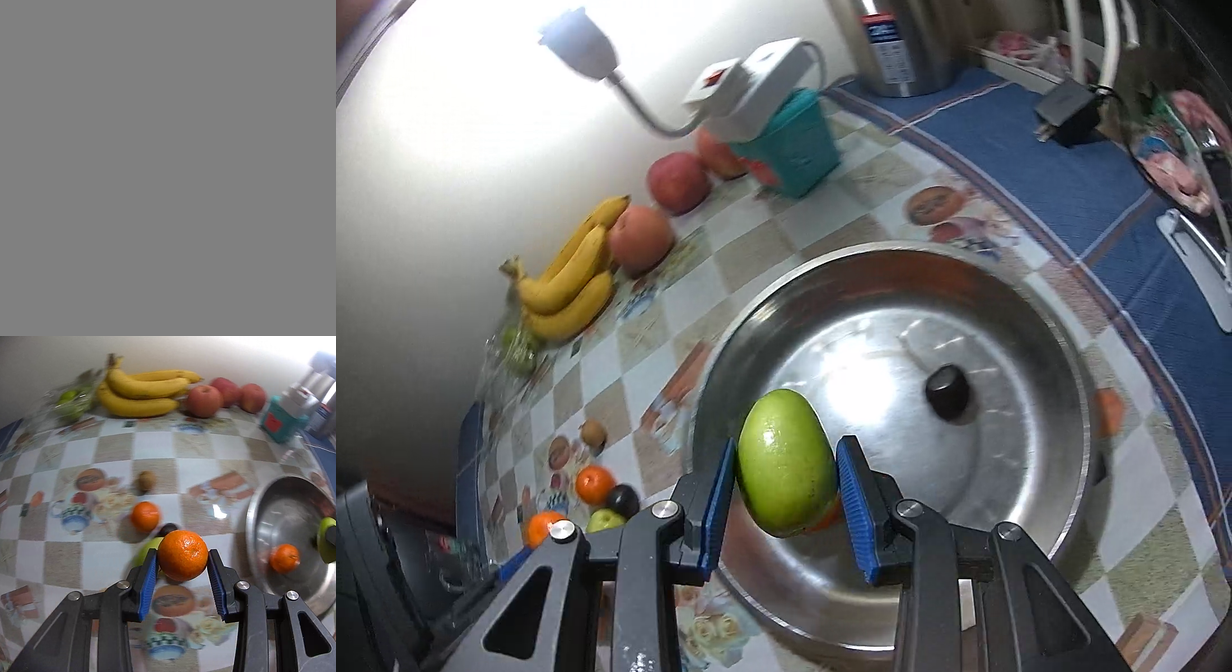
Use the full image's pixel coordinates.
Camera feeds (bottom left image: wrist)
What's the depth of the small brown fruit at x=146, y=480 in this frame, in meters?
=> approx. 0.209 meters
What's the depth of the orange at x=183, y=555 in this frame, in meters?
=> approx. 0.104 meters
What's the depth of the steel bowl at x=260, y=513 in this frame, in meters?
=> approx. 0.220 meters
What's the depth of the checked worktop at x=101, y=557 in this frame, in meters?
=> approx. 0.184 meters
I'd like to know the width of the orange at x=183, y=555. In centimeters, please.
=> approx. 3.5 centimeters
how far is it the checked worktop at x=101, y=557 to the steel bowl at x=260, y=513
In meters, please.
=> approx. 0.219 meters
